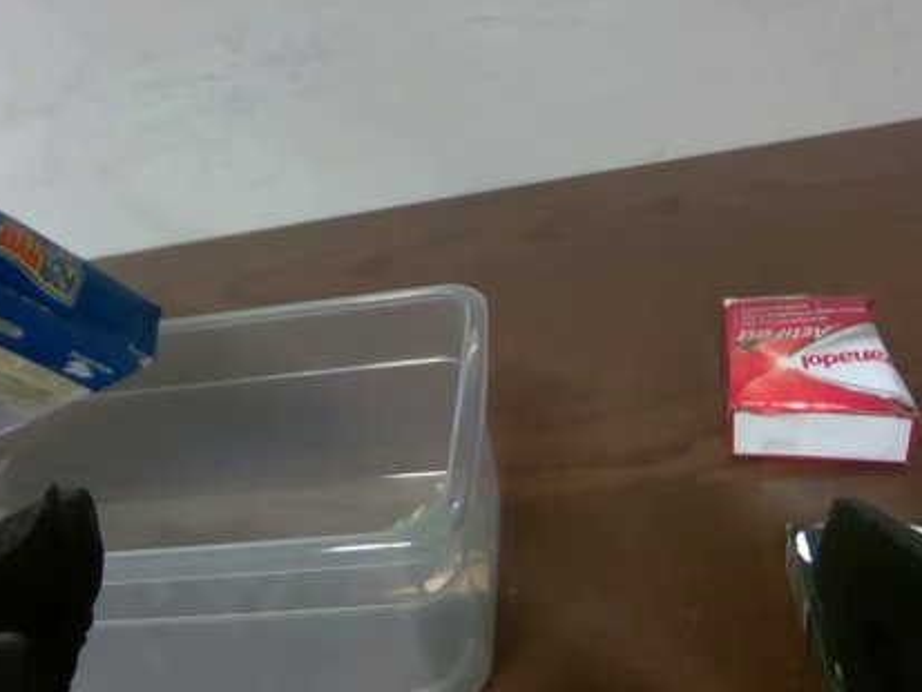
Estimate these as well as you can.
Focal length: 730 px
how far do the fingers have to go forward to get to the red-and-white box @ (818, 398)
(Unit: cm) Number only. 17.8
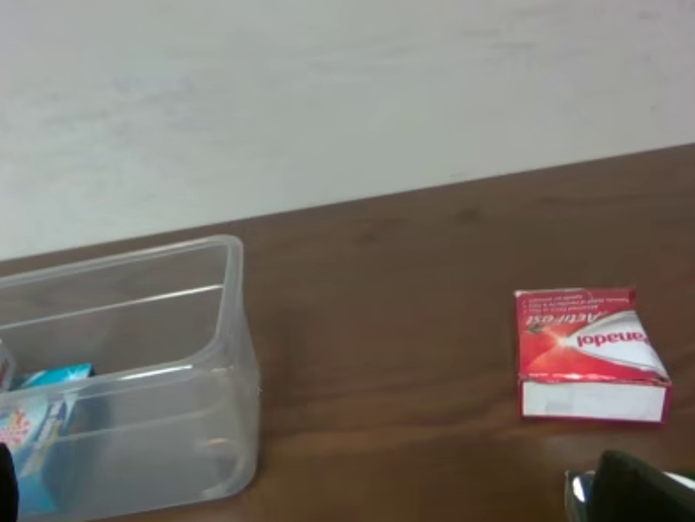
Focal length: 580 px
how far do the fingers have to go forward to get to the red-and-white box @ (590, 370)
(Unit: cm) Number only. 17.8
